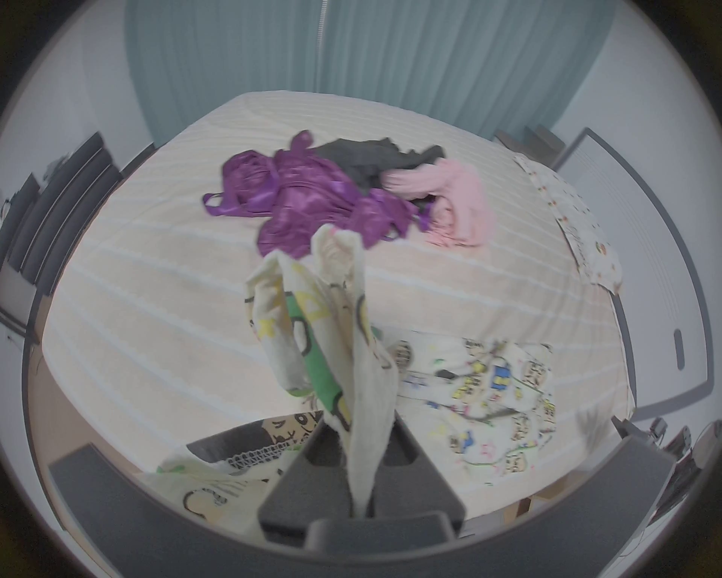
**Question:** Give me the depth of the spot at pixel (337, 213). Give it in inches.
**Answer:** ~11.2 inches

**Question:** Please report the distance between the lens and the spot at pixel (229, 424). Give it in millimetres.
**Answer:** ~178 millimetres

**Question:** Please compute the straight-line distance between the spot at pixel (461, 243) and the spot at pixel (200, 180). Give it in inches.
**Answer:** ~23.4 inches

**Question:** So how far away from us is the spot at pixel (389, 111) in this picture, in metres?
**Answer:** ~0.711 metres

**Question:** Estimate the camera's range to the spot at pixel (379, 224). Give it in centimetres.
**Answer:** ~29.2 centimetres

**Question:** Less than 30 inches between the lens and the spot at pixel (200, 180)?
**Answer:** yep

